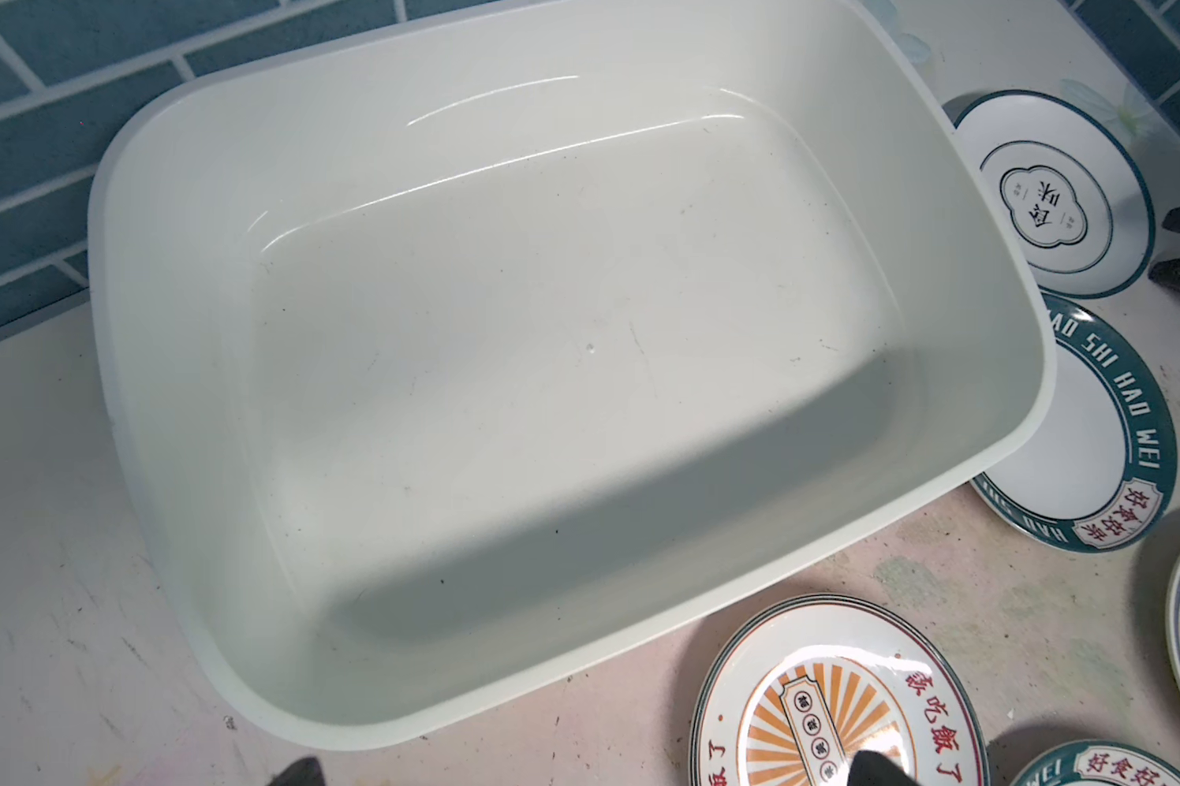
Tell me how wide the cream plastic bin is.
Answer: roughly 18.2 inches
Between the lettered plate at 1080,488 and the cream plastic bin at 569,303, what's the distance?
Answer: It comes to 15.1 inches.
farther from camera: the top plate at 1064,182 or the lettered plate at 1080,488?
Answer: The top plate.
